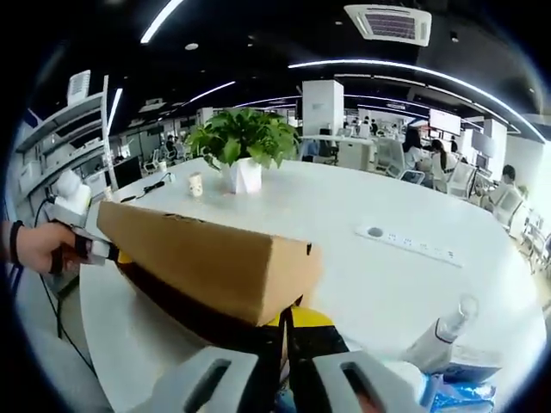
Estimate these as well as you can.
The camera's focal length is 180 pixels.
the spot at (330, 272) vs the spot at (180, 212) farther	the spot at (180, 212)
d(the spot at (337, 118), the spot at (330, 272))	572cm
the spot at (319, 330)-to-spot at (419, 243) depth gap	27cm
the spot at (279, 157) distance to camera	61cm
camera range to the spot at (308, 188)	65cm
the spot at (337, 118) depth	475cm
